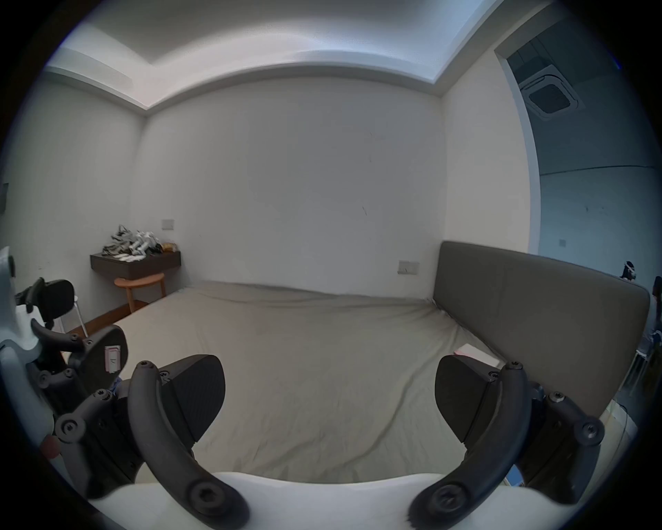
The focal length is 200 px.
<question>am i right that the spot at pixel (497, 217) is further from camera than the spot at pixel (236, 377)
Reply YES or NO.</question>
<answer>YES</answer>
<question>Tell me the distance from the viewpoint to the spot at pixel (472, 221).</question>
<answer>Around 41 inches</answer>
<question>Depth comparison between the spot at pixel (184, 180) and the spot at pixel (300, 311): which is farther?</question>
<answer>The spot at pixel (184, 180)</answer>
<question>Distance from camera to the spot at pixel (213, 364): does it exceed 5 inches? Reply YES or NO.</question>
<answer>NO</answer>
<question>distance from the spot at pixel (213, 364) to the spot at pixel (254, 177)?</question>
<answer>Around 61 inches</answer>
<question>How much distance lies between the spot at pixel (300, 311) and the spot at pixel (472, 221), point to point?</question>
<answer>Around 49 inches</answer>
